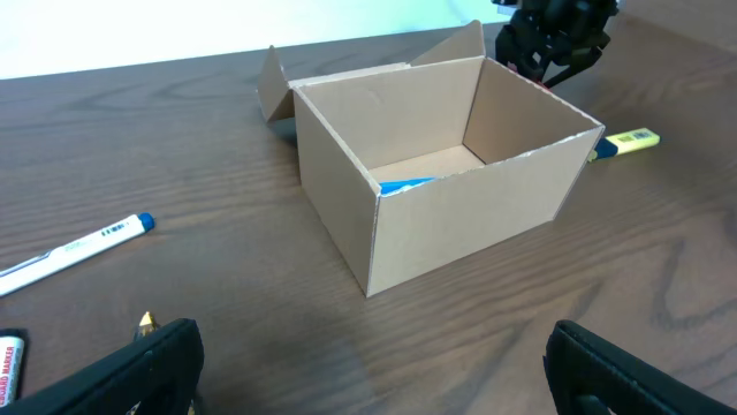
**Question:** If tape were laid horizontally from the left edge of the picture, which would it reach only using more tape, the marker located at column 62, row 257 or the yellow highlighter located at column 623, row 143?
**Answer:** the yellow highlighter

**Question:** If objects were handed over in order from the top of the image to the bottom, which of the yellow highlighter located at column 623, row 143 or the marker located at column 62, row 257 would be handed over first?
**Answer:** the yellow highlighter

**Question:** Which side of the marker located at column 62, row 257 do I nudge, right or left, so it ends up closer to the middle of the image?
**Answer:** left

